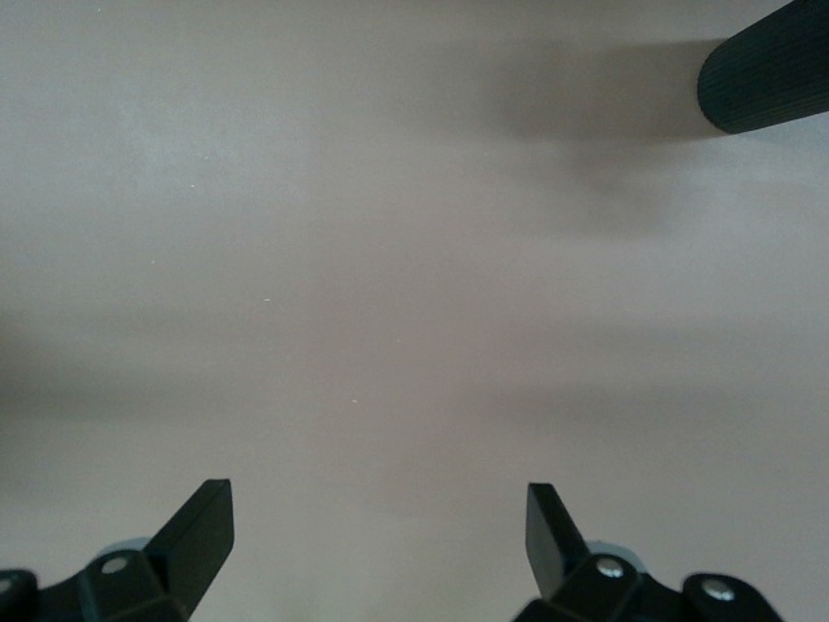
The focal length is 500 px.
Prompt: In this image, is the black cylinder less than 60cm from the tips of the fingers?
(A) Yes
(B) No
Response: (A) Yes

